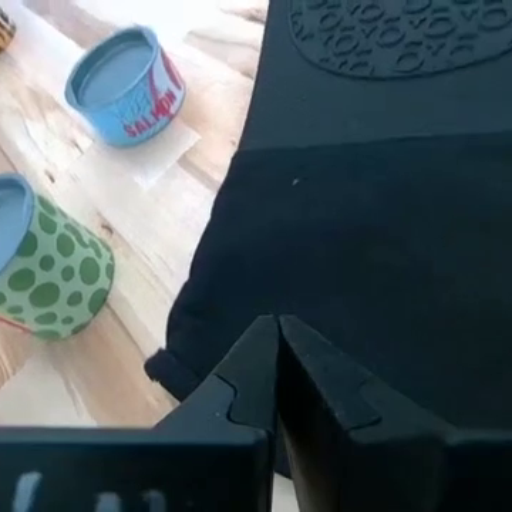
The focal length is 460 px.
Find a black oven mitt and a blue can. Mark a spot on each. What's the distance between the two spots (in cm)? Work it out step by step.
Black oven mitt: at (428, 226), depth ≈ 16.2 cm
Blue can: at (123, 86), depth ≈ 27.3 cm
Gap across the image ≈ 16.2 cm
Depth gap = 27.3 − 16.2 = 11.1 cm
Total distance = √(gap across the image² + depth gap²) = √(16.2² + 11.1²) = 19.6 cm
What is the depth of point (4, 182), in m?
0.217
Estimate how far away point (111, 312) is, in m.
0.229
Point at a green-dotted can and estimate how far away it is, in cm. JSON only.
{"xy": [17, 263], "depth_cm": 19.0}
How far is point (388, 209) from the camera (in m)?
0.171
